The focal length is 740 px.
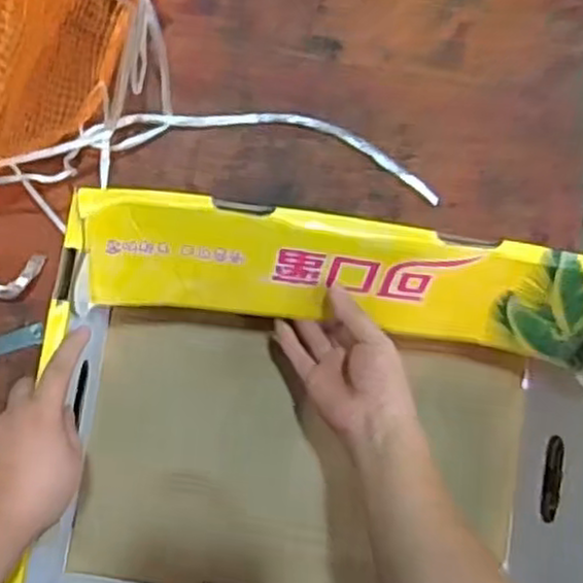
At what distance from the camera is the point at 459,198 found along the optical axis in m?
0.777

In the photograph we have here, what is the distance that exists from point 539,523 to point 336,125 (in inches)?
16.64

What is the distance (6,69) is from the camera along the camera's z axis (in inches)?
22.21

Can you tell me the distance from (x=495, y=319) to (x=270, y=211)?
0.688ft

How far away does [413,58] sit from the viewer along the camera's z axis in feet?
2.634

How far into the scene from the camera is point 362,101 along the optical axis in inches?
31.11

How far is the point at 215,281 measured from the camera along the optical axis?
0.617m

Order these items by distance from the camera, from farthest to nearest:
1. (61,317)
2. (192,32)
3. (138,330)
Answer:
(192,32), (138,330), (61,317)

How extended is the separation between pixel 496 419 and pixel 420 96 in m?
0.329

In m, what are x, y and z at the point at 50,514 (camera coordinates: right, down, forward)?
(-0.173, 0.160, 0.502)

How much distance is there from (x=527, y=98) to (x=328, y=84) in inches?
7.74

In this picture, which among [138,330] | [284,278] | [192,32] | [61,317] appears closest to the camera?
[61,317]

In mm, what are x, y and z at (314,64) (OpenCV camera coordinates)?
(19, -231, 795)

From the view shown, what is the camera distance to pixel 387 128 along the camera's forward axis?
78.2cm

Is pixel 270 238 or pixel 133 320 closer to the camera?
pixel 270 238

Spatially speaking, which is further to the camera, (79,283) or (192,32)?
(192,32)

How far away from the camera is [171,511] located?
0.677 meters

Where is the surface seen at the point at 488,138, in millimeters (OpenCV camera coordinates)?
(189, -148, 783)

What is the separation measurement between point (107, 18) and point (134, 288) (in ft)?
0.847

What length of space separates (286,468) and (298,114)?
1.163ft

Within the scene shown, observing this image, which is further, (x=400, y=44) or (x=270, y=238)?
(x=400, y=44)

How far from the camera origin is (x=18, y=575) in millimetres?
514

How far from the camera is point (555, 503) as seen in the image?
25.60 inches
